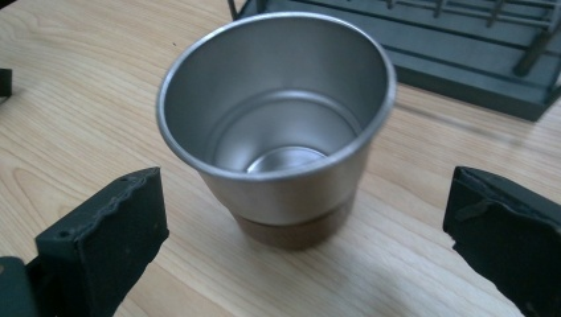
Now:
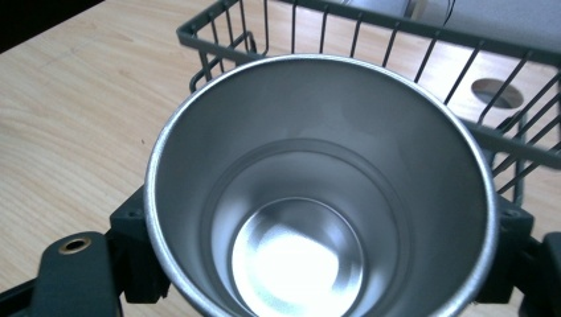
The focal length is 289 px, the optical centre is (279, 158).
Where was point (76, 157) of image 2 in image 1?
[110, 60]
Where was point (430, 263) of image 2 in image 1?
on the gripper
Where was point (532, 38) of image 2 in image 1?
out of view
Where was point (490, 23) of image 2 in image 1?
out of view
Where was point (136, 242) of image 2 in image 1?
on the gripper
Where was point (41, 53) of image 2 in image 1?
out of view
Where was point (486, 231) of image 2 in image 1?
on the gripper
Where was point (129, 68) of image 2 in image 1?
out of view
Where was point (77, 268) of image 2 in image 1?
on the gripper
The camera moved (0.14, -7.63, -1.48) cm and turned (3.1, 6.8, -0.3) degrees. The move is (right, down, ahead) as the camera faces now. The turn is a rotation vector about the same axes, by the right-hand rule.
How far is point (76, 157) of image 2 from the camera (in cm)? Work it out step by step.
Match in image 1: (110, 60)
Lens distortion: small
Corrected for the turn = (110, 60) rotated by (-3.1, -6.8, 0.3) degrees = (64, 69)
Parallax in y = 69 - 157 = -88 px
Pixels from centre = 69 - 158 = -89 px
Depth = (focal length · move down - pixels from centre · move ahead) / parallax = (289 · (-7.63) - (-89) · (-1.48)) / (-88) = (-2205.07 - 131.72) / (-88) = -2336.79 / (-88) = 26.6 cm
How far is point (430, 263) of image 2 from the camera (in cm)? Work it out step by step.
Match in image 1: it moves with the camera, so can't triangulate
Estimated depth ≈ 6.5 cm
